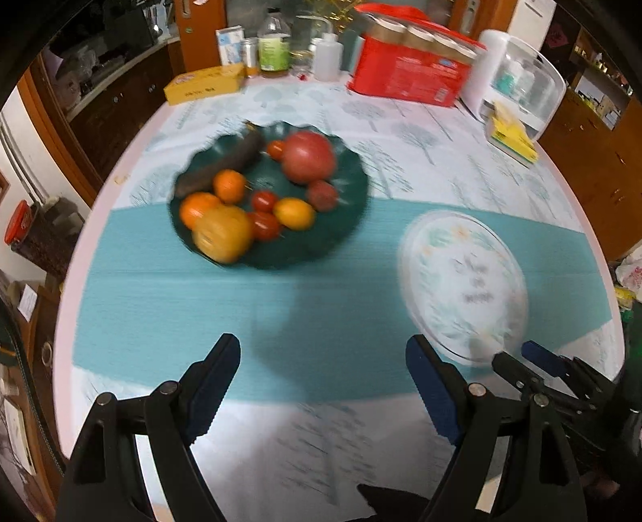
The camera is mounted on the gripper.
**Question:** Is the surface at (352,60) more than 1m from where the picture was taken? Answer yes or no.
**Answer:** No.

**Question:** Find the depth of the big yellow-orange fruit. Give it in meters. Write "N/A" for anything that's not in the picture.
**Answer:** About 0.195m from the camera.

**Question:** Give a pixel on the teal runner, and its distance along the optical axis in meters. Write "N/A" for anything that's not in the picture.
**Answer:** (160,289), 0.224m

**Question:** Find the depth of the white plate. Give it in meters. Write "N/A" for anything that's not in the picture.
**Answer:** 0.260m, roughly.

